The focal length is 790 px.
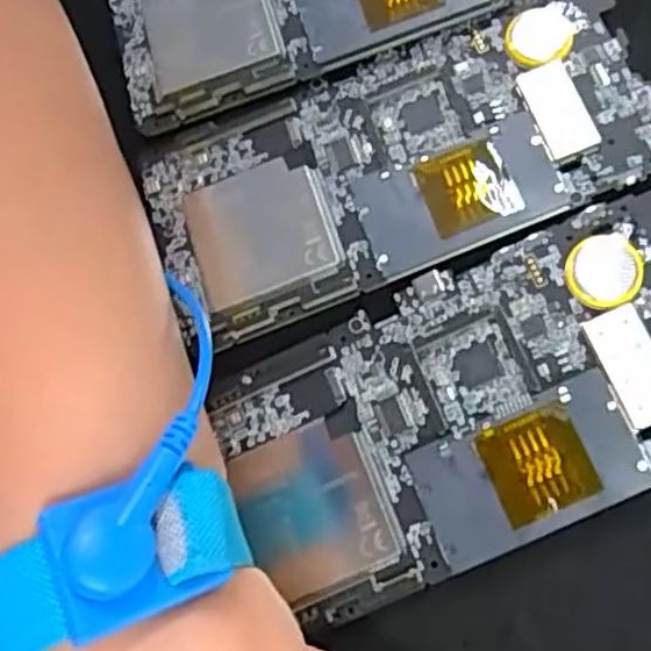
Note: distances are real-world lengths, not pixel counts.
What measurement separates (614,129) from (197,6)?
13.8cm

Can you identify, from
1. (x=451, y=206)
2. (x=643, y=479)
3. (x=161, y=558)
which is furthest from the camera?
(x=451, y=206)

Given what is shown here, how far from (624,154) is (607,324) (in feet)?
0.166

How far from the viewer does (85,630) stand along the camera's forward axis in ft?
0.525

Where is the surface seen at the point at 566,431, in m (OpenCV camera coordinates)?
(0.063, 0.027, 0.203)

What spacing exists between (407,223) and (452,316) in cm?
2.9

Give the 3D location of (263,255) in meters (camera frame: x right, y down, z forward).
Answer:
(-0.017, -0.022, 0.233)

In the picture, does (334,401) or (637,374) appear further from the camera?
(334,401)

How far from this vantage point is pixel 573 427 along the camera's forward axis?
203 millimetres

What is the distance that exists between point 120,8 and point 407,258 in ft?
0.442

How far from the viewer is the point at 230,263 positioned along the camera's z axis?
0.236 metres

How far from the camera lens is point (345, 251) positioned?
23.1 cm

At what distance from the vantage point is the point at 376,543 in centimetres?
21.4

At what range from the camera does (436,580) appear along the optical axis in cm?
21.2

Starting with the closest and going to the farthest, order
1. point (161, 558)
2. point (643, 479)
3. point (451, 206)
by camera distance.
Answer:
point (161, 558), point (643, 479), point (451, 206)

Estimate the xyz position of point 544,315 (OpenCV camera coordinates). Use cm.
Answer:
(6.1, -0.3, 21.2)

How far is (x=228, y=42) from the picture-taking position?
244mm

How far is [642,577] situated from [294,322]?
0.374ft

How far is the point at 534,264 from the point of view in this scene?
0.215 meters

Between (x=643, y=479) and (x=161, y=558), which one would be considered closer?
(x=161, y=558)

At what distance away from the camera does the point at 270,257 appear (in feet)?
0.762

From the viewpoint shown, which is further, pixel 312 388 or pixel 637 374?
pixel 312 388
